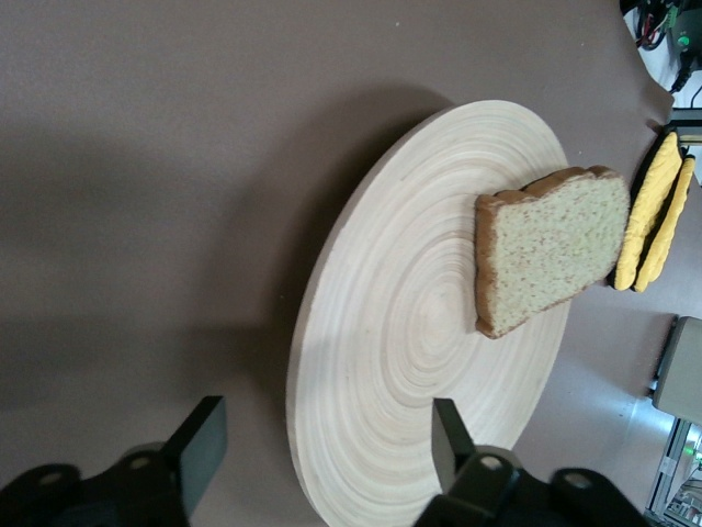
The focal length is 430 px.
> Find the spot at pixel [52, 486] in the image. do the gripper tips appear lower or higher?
higher
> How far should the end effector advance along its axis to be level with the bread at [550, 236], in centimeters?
17 cm
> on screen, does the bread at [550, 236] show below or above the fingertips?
above
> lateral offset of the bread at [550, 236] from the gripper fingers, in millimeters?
159 mm right
